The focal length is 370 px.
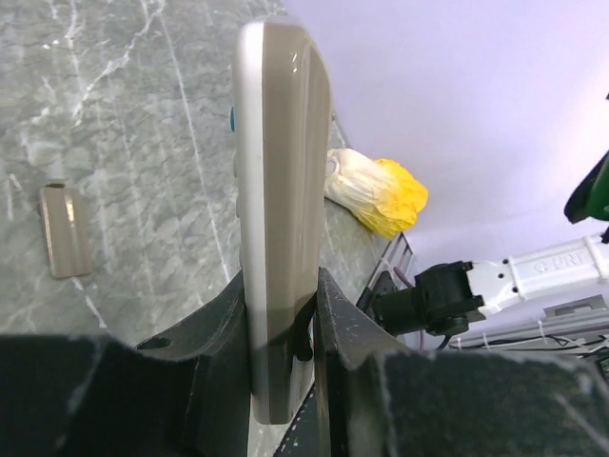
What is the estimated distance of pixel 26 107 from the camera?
0.785 feet

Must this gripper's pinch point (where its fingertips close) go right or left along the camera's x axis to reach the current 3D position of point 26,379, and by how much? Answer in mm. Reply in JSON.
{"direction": "left", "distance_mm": 19}

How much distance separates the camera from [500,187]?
0.697m

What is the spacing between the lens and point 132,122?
307 millimetres

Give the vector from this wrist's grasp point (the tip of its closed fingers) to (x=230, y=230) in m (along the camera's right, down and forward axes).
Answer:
(-0.064, -0.018, 0.213)

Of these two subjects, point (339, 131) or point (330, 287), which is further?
point (339, 131)

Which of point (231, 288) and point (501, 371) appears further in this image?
point (231, 288)

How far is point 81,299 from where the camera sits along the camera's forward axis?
227mm

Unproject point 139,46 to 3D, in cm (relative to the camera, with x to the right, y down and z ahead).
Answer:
(-15.3, -17.2, 34.4)

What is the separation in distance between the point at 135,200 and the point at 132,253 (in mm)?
44

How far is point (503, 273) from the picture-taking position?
44.8cm

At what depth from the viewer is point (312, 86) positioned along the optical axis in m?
0.077

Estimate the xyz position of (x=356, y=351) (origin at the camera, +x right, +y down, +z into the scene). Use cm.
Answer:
(1.0, 2.3, 7.1)

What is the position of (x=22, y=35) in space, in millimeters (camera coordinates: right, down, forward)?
(-193, -134, 254)

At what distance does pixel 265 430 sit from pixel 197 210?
7.79 inches

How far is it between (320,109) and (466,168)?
27.72 inches

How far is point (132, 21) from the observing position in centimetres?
34.7

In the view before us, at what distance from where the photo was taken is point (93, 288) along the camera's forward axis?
235 millimetres

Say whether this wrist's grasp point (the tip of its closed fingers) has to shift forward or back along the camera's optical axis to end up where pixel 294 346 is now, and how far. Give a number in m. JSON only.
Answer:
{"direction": "back", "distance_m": 0.038}

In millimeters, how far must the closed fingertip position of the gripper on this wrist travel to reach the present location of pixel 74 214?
166

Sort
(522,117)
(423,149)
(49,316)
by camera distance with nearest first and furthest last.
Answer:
(49,316), (522,117), (423,149)

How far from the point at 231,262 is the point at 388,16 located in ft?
1.886

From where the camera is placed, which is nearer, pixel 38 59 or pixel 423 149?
pixel 38 59

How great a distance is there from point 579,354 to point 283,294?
2.600 feet

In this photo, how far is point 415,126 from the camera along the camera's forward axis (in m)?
0.718

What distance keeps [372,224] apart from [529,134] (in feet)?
1.078

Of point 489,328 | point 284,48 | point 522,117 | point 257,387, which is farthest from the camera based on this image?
point 489,328
